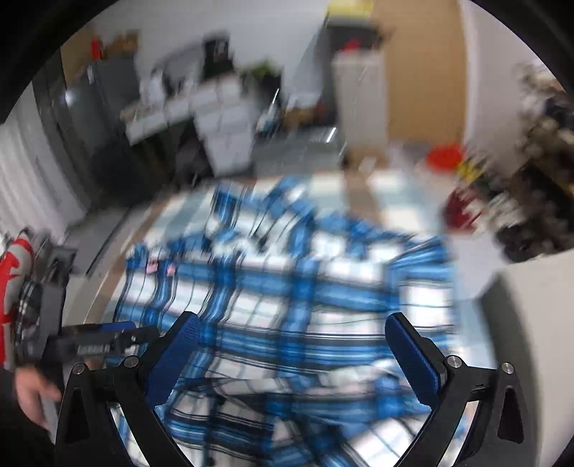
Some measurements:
In this picture, how far from the camera is the plaid shirt @ (287,287)? Use cm. Tell me briefly.
Estimated at 26.1 centimeters.
From where this photo was taken, how far away is the spot at pixel (354,115)? Use cm. Tell me briefly.
The spot at pixel (354,115) sits about 100.9 centimeters away.
The plaid shirt @ (287,287) to the spot at pixel (120,279), how far? Use cm. Tell me briefly.
Best guess: 34.1 centimeters.
Let me check the distance from the spot at pixel (243,139) to the spot at pixel (354,115). Use cm. Tell me briefly.
~64.5 centimeters
Which of the spot at pixel (243,139) and the spot at pixel (110,282) is at the front, depth-wise? Tell me briefly.
Going with the spot at pixel (110,282).
I'd like to know how much farther the spot at pixel (236,132) is than the spot at pixel (120,279) from where the camera is. Use cm. Tell me briefly.
Around 81.0 centimeters, I think.
From where this photo was taken, how far away is the spot at pixel (280,93)? Use cm. Tell me briefly.
Approximately 112.3 centimeters.
Estimate the true distance between the spot at pixel (110,282) and the spot at pixel (290,303). Use cm. Tell me briefly.
About 39.3 centimeters apart.
